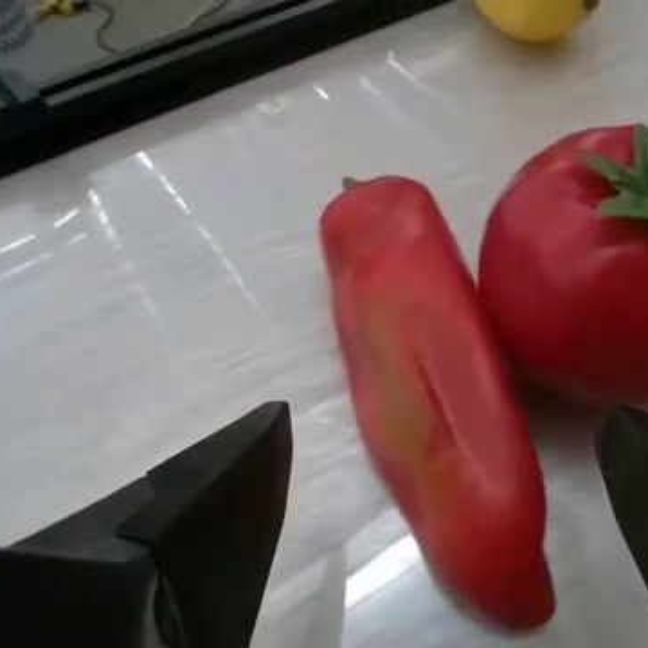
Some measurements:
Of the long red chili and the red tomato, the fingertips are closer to the long red chili.
